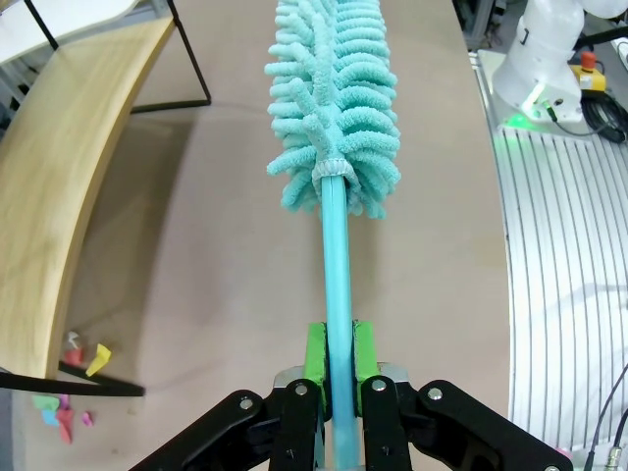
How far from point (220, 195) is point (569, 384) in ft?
1.916

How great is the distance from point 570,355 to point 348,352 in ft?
1.710

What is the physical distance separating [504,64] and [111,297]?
2.589ft

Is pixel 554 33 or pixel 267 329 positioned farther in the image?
pixel 554 33

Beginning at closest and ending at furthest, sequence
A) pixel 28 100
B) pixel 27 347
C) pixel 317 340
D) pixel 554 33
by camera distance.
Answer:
pixel 317 340 → pixel 27 347 → pixel 28 100 → pixel 554 33

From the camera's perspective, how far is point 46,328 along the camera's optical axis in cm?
20.6

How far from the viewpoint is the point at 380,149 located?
0.142 m

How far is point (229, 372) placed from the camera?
34.4 centimetres

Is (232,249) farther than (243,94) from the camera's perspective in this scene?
No

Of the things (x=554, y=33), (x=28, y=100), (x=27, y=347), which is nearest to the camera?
(x=27, y=347)

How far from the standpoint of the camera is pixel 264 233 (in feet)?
1.310

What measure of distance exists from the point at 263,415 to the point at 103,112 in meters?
0.313

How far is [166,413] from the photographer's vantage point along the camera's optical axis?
32.9cm

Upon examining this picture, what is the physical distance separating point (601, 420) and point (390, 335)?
16.93 inches

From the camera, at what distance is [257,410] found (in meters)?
0.096

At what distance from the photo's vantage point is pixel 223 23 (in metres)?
0.565

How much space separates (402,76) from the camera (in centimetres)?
48.2

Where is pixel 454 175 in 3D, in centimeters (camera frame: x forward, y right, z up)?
(41.3, 16.8, 8.2)

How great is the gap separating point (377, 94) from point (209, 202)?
12.53 inches

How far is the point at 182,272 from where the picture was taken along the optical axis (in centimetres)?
38.8

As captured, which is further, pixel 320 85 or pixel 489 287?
pixel 489 287

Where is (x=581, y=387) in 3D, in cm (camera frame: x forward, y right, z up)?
(42.3, 41.9, -23.1)

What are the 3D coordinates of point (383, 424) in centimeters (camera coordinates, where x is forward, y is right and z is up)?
(8.8, 1.8, -5.0)
